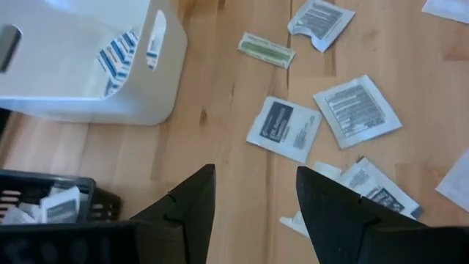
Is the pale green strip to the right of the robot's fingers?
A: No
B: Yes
B
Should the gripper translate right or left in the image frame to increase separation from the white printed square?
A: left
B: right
A
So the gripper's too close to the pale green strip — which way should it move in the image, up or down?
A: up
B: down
B
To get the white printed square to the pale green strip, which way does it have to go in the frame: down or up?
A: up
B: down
A
